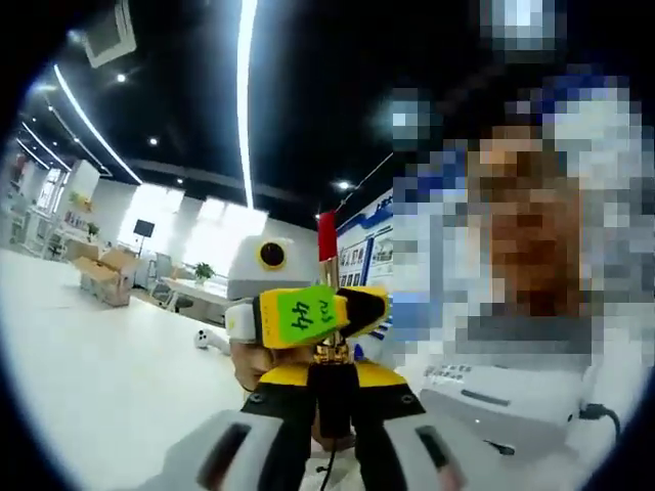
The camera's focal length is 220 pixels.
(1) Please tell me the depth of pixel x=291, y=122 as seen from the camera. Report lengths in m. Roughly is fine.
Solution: roughly 2.45 metres
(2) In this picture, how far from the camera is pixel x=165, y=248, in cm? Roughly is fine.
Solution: roughly 420 centimetres
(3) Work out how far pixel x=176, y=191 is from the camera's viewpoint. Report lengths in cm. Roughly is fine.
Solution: roughly 461 centimetres
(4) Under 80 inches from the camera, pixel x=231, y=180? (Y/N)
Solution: N
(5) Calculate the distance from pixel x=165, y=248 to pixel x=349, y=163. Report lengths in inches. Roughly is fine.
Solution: roughly 186 inches
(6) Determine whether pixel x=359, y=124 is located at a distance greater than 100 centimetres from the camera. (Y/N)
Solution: Y
